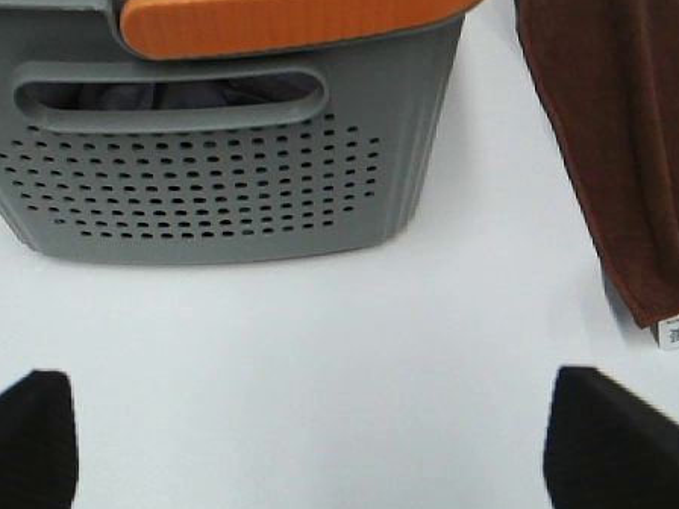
What is the distance between the camera and the towel at <678, 108> in centimetres? Tell me briefly. From the lens, the towel at <678, 108> is about 48cm away.
For this image, determine the depth of pixel <381, 14>. Answer in centimetres. Tell me briefly. Pixel <381, 14> lies at roughly 26cm from the camera.
From the camera, how far is pixel <646, 368> in centimetres? Tell me briefly. Seen from the camera, pixel <646, 368> lies at a depth of 39cm.
What's the depth to pixel <176, 35> in centimetres? Tell me briefly. The distance from the camera to pixel <176, 35> is 25cm.
camera to pixel <594, 320> distance pls
Answer in centimetres. Tell me briefly. From the lens, pixel <594, 320> is about 40cm away.
Depth of pixel <82, 468> from the viewer in centimetres? Tell me briefly. The camera sees pixel <82, 468> at a depth of 35cm.
